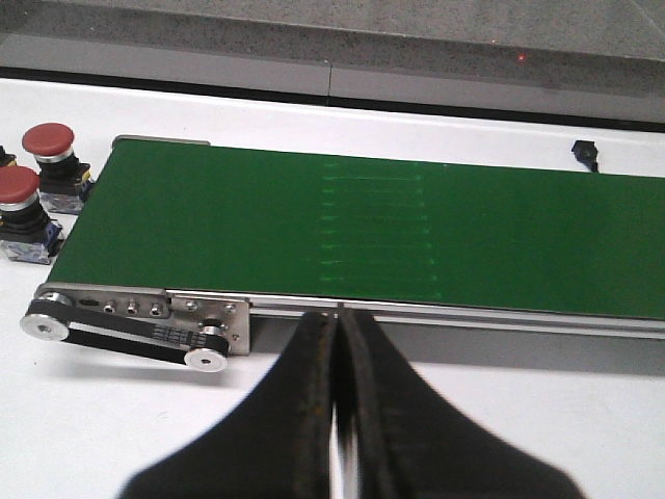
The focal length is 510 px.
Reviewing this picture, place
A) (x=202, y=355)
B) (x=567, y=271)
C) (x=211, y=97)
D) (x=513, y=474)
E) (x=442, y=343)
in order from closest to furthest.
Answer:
(x=513, y=474) → (x=202, y=355) → (x=567, y=271) → (x=442, y=343) → (x=211, y=97)

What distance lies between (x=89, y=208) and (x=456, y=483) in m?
0.369

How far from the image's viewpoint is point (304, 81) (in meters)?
0.589

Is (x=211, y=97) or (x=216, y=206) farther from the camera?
(x=211, y=97)

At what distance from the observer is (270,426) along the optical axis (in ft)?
0.225

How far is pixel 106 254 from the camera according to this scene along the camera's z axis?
1.114 feet

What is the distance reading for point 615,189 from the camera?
42.9cm

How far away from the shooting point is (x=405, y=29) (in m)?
0.544

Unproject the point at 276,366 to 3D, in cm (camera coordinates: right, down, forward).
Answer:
(-1.0, 2.5, 9.0)

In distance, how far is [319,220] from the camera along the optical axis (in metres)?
0.378

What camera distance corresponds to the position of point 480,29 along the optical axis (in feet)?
1.833

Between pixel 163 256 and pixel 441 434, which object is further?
pixel 163 256

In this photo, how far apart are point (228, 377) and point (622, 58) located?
20.13 inches

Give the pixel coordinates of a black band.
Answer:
[130,346]

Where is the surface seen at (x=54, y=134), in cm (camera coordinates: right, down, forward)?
(-22.3, -7.3, 41.1)

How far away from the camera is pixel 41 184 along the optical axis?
1.407 ft

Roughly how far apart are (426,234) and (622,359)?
184 mm

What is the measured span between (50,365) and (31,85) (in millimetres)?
369
